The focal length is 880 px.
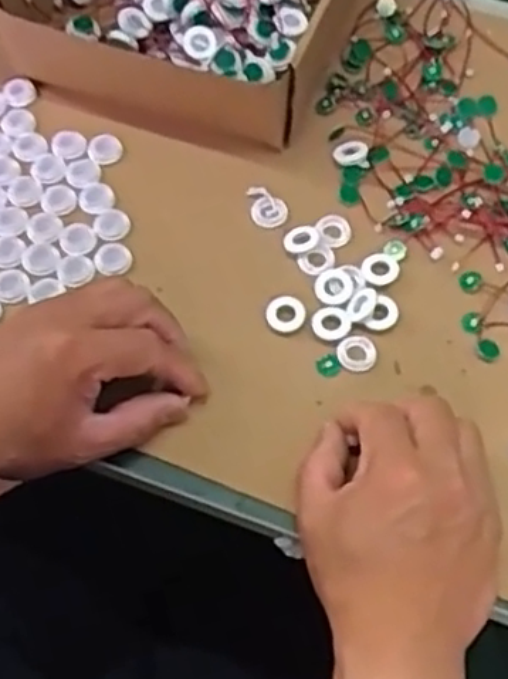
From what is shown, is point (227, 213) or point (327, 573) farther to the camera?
point (227, 213)

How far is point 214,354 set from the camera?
527mm

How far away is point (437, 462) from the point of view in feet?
1.405

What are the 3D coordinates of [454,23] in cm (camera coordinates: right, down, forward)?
(14.7, -23.1, 65.0)

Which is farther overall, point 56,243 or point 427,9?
point 427,9

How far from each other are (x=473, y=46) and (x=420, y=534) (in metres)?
0.390

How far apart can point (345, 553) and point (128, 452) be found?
0.139 metres

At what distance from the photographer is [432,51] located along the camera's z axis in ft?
2.090

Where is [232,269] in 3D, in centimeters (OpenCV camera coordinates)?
(-1.4, -4.4, 55.4)

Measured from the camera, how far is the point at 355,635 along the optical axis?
0.408 m

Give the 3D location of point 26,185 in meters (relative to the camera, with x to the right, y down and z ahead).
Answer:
(-0.148, -0.100, 0.580)

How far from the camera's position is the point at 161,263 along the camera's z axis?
1.848 feet

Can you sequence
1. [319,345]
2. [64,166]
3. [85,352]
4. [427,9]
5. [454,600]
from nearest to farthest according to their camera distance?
[454,600] → [85,352] → [319,345] → [64,166] → [427,9]

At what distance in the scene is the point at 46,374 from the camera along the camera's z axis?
44.5cm

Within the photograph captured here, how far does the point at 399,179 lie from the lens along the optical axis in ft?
1.912

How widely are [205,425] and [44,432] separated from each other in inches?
3.69

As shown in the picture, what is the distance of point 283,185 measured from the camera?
0.576 metres

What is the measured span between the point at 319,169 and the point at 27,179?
7.52 inches

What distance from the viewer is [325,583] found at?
0.428 meters

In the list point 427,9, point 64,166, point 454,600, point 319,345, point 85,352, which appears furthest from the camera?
point 427,9

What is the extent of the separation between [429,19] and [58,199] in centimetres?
30.3

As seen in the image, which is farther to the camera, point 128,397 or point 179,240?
point 179,240

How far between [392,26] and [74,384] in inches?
14.77
